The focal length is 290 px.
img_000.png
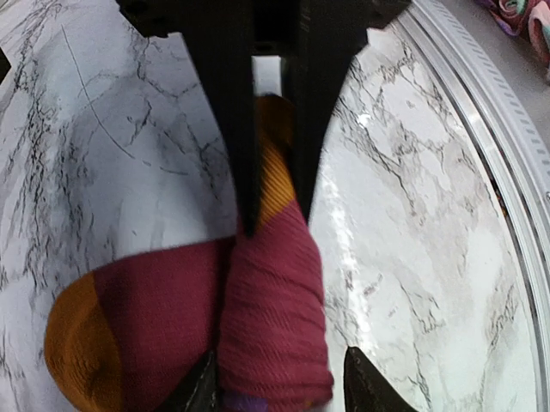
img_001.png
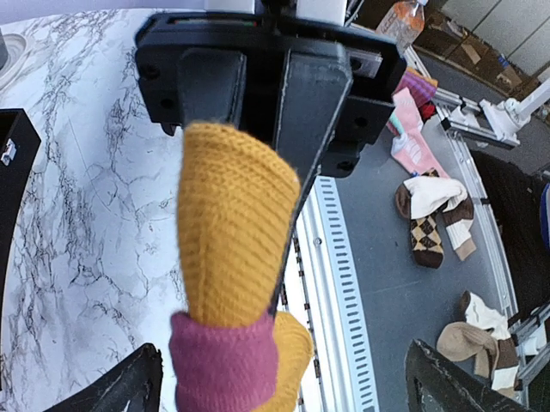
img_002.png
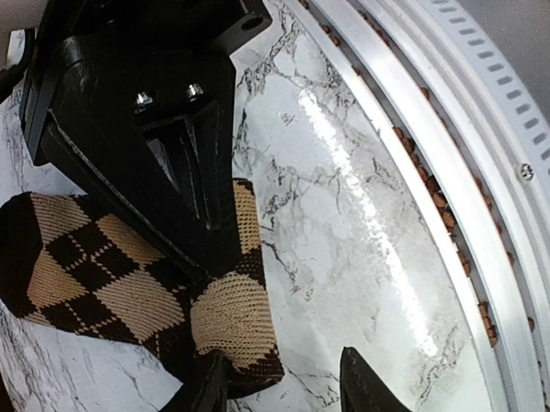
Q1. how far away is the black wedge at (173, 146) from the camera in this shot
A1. The camera is 11.0 centimetres from the black wedge at (173, 146).

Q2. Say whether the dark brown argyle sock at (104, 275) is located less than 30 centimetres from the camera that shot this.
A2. Yep.

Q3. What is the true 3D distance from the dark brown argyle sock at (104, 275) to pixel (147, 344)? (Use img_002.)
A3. I'd say 3.9 centimetres.

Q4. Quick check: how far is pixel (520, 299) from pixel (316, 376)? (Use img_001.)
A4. That's roughly 58.0 centimetres.

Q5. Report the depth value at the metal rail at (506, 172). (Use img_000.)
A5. Roughly 16.3 centimetres from the viewpoint.

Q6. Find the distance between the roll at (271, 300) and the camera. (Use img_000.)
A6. Estimated at 7.8 centimetres.

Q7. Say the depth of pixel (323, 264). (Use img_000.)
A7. About 12.0 centimetres.

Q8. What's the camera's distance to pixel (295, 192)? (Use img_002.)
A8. I'd say 12.9 centimetres.

